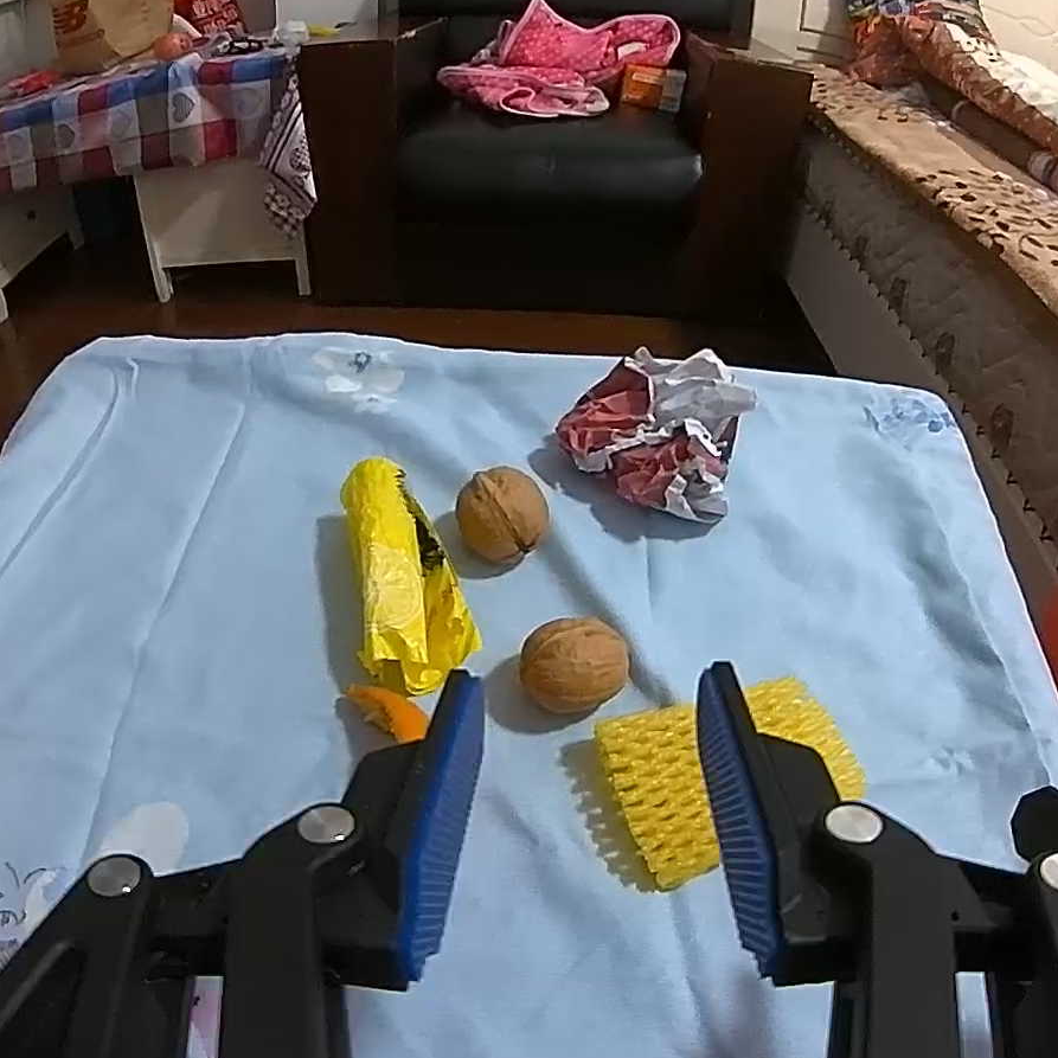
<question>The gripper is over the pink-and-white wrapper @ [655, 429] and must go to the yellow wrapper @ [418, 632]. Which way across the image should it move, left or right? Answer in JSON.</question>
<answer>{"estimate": "left"}</answer>
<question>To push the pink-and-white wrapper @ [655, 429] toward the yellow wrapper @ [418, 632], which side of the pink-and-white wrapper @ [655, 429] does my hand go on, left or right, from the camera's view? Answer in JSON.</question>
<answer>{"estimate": "right"}</answer>
